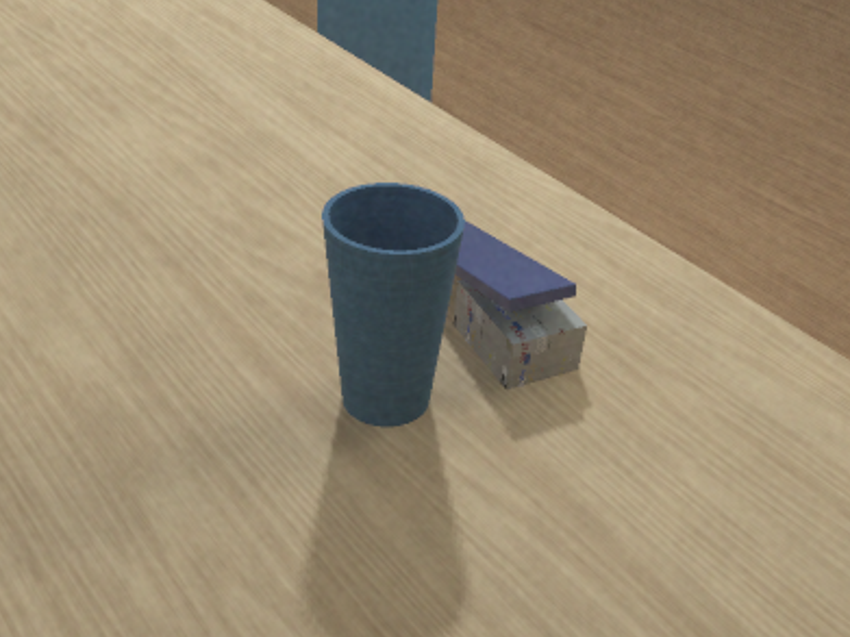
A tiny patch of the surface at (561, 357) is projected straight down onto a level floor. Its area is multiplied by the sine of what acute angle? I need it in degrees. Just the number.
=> 0
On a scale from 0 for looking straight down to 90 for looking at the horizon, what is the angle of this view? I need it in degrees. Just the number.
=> 54
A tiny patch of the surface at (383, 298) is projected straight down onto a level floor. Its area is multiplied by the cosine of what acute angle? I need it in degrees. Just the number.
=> 85
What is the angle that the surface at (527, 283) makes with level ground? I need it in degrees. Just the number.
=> 12
